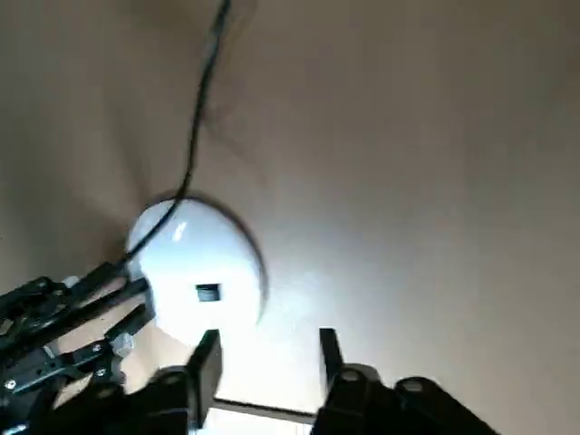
Give the depth of the spot at (547, 237) relative to the camera.
20.7 centimeters.

Give the depth of the spot at (26, 195) relative to the camera.
37.0 centimeters.

Give the depth of the spot at (223, 98) relative to the camera.
26.0 centimeters.

Give the depth of the spot at (433, 260) relative to the camera.
23.5 centimeters.

Give the depth of the spot at (419, 196) relative to the camera.
22.8 centimeters.

Give the depth of the spot at (531, 345) relative to the camera.
22.6 centimeters.

Need depth of the spot at (93, 98) from the camera.
30.4 centimeters.

